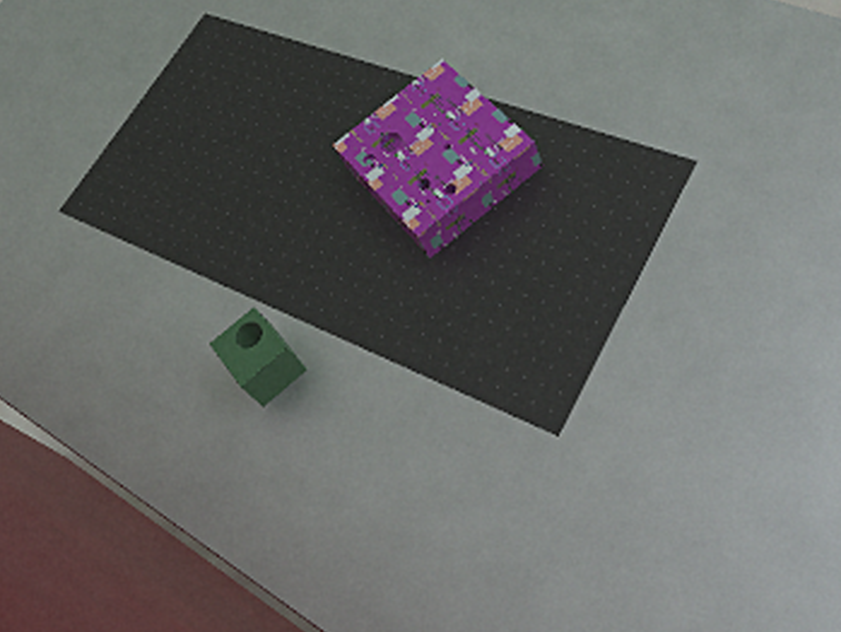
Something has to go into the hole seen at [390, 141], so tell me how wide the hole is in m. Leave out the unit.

0.025

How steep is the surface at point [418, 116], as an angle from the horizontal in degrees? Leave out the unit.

0

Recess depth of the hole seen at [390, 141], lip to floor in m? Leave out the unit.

0.011

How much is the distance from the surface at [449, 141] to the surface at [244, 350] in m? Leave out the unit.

0.299

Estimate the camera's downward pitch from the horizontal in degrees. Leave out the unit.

59

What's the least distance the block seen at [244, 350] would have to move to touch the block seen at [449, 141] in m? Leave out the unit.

0.168

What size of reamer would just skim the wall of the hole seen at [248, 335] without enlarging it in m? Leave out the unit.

0.029

